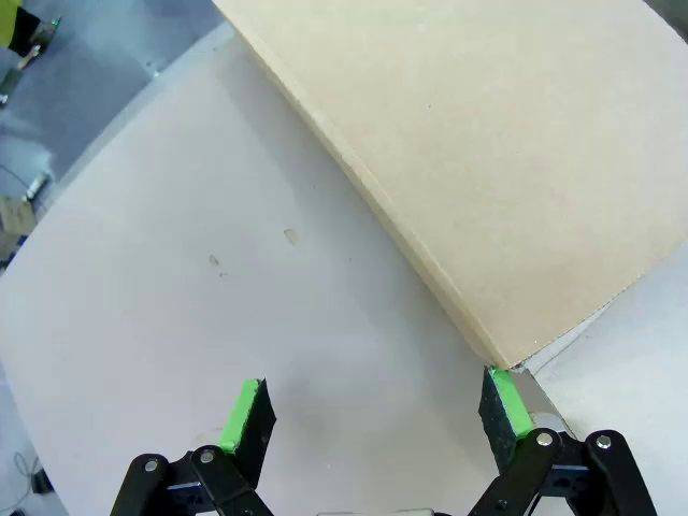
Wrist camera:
### How far is the spot at pixel [201, 187] from where the picture was taken in inches? Digits only.
10.7

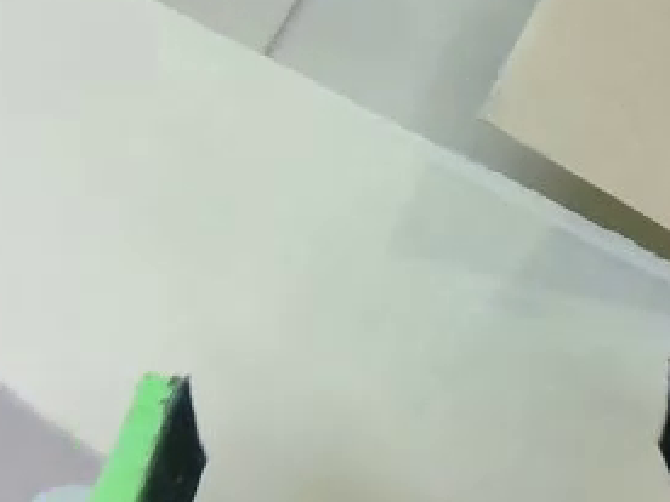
### How far is the spot at pixel [513, 10] from where the picture was taken in inches? Digits only.
14.0

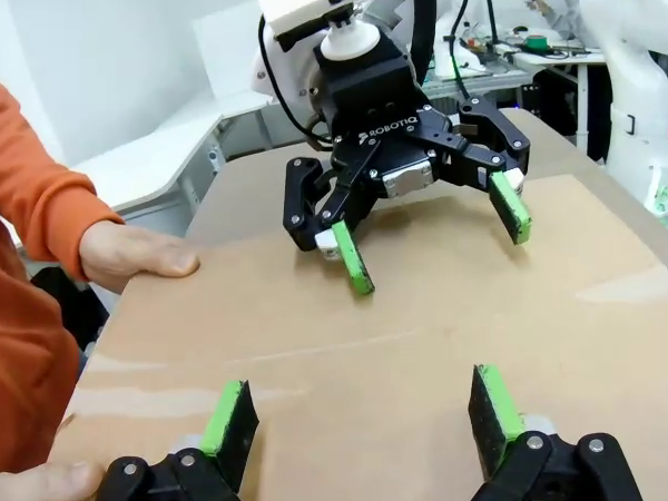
### How far is the spot at pixel [579, 316] from where the picture was taken in inches? Digits only.
6.4

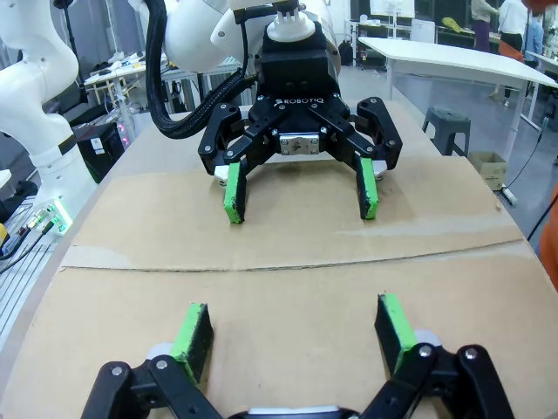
### How far is the spot at pixel [175, 207] from where the picture was taken in inches? Digits only.
9.1

